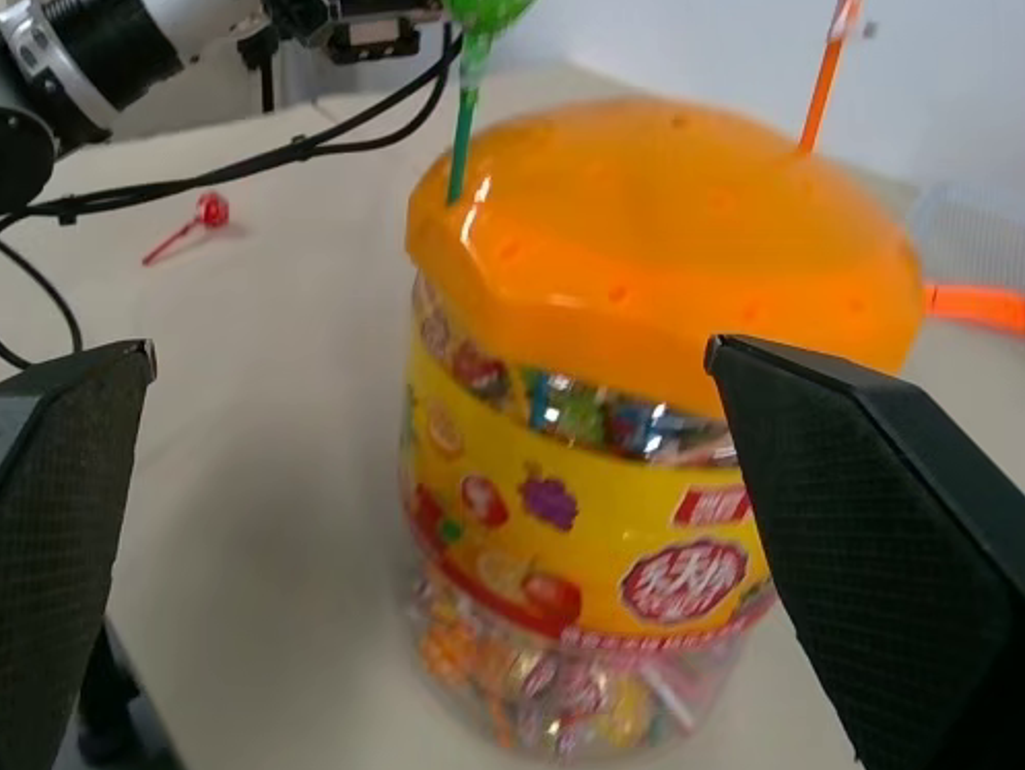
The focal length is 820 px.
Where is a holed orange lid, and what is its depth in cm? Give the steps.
Position in the image: (623, 230)
Edge pixels: (420, 180), (921, 321)
Size in the image = √((921 − 420)² + (321 − 180)²) = 520 px
Actual size ≈ 13.7 cm
Distance = focal length × actual size ÷ size in the image = 820 × 13.7 ÷ 520 = 21.6 cm
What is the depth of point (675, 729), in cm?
29.8
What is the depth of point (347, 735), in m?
0.300
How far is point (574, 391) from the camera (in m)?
0.203
